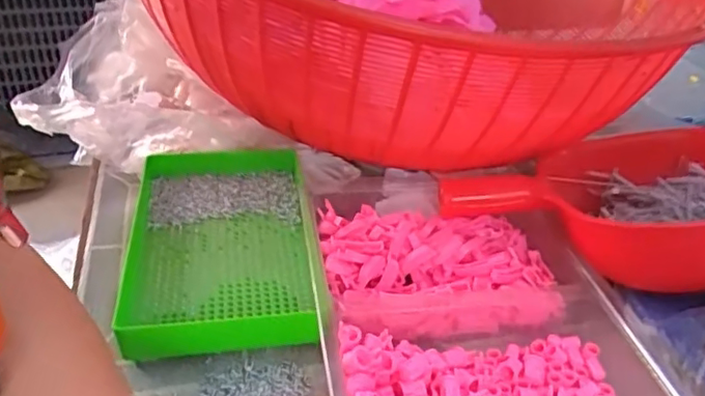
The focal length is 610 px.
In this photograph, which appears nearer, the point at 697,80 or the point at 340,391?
the point at 340,391

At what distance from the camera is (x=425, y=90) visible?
0.438 metres

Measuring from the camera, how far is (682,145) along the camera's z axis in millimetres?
565

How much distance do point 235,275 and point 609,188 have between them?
337mm

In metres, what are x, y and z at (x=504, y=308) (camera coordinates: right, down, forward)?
(0.113, 0.082, 0.452)

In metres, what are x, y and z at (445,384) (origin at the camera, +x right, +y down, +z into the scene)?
(0.060, 0.120, 0.394)

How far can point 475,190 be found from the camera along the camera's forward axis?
49.0 cm

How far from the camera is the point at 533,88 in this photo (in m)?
0.447

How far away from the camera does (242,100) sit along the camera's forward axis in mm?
549

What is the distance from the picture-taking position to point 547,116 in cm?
48.1

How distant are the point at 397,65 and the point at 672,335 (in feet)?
0.885

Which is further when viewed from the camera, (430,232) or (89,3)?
(89,3)

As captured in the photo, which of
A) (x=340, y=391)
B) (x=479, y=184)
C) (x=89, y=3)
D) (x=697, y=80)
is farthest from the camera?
(x=89, y=3)

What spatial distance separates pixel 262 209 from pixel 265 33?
0.591 ft

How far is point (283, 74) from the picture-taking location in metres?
0.493

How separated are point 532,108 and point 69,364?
358mm

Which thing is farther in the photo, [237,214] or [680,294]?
[237,214]

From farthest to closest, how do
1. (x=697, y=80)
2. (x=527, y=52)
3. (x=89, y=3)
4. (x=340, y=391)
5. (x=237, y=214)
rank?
(x=89, y=3)
(x=697, y=80)
(x=237, y=214)
(x=527, y=52)
(x=340, y=391)

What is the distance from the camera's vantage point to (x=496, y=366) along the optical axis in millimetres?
415

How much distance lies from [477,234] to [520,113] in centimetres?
11.0

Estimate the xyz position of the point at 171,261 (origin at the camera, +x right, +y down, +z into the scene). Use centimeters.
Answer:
(-15.2, 5.4, 51.2)

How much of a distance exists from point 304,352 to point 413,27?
240 mm

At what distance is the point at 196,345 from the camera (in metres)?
0.423
